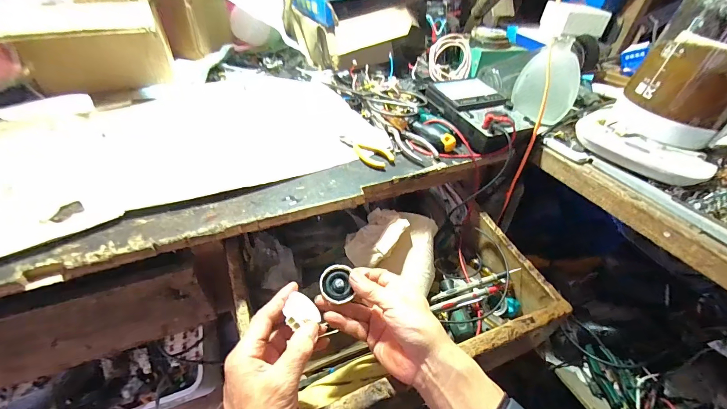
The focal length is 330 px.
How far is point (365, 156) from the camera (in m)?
0.491
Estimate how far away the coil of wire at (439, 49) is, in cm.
66.8
